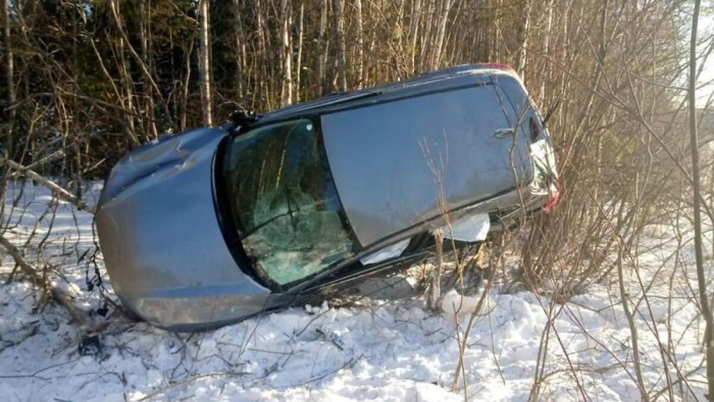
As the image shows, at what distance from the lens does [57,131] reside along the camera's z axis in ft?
20.8

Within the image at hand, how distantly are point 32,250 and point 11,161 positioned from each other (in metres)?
0.91

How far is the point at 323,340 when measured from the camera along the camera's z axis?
13.2 feet

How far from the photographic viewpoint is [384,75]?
23.2ft

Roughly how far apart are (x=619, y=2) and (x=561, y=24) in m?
1.83

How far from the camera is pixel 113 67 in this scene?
964cm

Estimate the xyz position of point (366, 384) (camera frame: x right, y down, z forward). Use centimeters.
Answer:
(6, 112, 351)

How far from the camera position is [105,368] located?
3693 mm

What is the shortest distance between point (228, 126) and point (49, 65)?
329 cm

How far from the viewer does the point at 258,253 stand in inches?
158

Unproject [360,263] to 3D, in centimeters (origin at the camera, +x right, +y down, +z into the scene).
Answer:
(3, 44, 402)

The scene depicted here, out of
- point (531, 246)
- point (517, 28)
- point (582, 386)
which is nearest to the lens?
point (582, 386)

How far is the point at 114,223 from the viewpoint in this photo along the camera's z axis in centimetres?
398

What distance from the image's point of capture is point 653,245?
18.8 feet

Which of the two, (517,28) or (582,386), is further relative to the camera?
(517,28)

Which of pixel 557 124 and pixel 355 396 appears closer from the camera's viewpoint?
pixel 355 396

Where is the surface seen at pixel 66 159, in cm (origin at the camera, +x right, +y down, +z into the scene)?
(-328, -46, 648)

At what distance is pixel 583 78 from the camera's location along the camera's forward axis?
4.78 meters

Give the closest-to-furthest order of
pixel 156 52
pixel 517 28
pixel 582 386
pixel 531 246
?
pixel 582 386 < pixel 531 246 < pixel 517 28 < pixel 156 52

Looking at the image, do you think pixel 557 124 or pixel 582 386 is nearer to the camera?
pixel 582 386

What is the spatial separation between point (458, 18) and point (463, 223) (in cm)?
510

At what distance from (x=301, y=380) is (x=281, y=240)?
3.18 feet

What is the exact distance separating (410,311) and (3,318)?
9.73 ft
